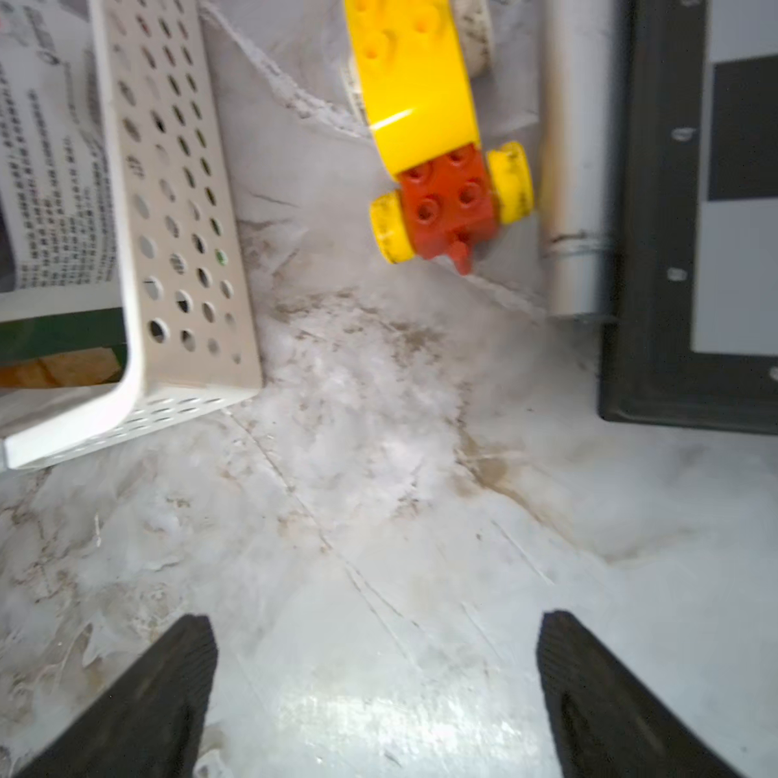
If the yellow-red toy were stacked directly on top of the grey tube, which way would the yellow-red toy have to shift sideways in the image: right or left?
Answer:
Right
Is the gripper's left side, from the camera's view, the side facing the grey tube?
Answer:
No
